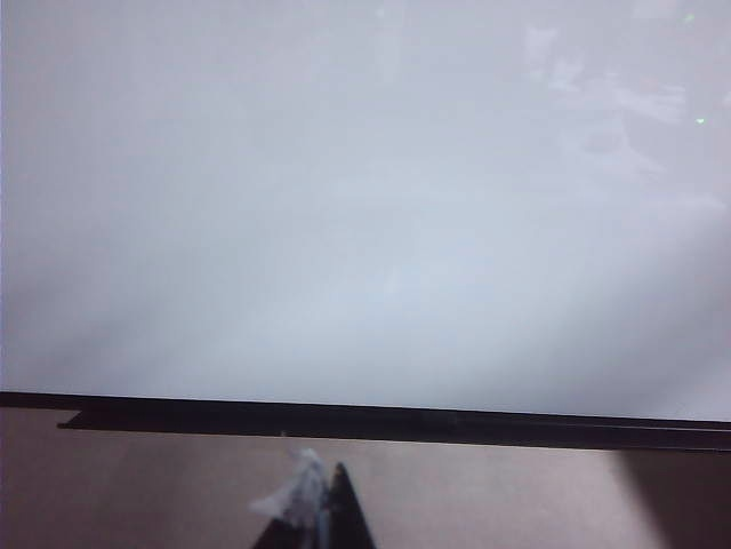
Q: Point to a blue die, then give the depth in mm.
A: can't see any blue die
Q: How far do you reckon the whiteboard at (x=343, y=207) is from pixel (x=10, y=272)?
A: 277 mm
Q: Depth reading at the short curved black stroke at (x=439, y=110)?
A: can't see any short curved black stroke
